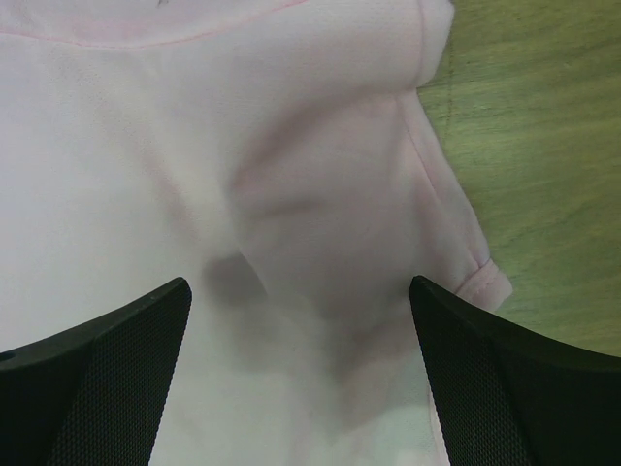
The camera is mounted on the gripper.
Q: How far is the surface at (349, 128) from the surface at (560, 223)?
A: 8.5 cm
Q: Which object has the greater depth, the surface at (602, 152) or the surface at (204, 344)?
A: the surface at (204, 344)
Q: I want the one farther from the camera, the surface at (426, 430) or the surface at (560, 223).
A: the surface at (426, 430)
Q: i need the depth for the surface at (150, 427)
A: 11.2 cm
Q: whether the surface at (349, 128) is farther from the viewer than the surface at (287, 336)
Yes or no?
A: no
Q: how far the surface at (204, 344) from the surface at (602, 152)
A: 17.4 cm
